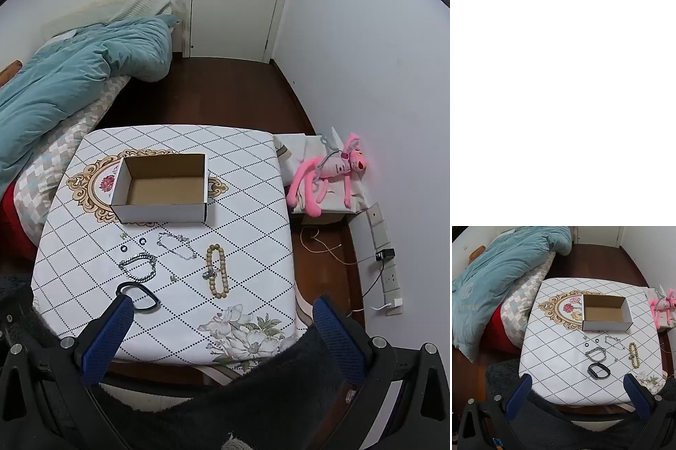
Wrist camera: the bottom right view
Q: Which is closer: the black wristband at (x=598, y=373), the spot at (x=591, y=306)?
A: black wristband at (x=598, y=373)
Q: Measure the straight-line distance from the black wristband at (x=598, y=373) to the blue duvet at (x=491, y=282). I need it in mm.
A: 564
Q: How far into the scene is the blue duvet at (x=491, y=282), counting from the camera? I need it in mm.
A: 361
Q: For this image, determine the depth of the spot at (x=568, y=418). I need it in mm.
A: 318
